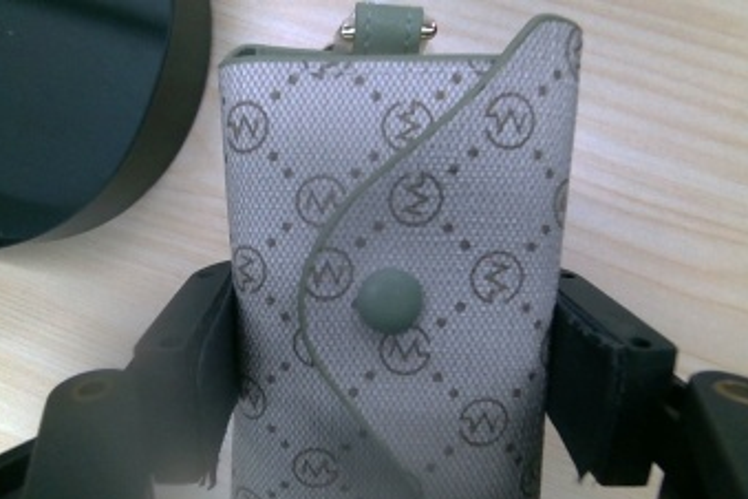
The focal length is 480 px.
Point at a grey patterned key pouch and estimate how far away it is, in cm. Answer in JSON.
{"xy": [398, 149], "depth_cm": 7.1}
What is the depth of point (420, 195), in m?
0.072
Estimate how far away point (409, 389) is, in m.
0.077
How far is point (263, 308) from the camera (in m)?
0.079
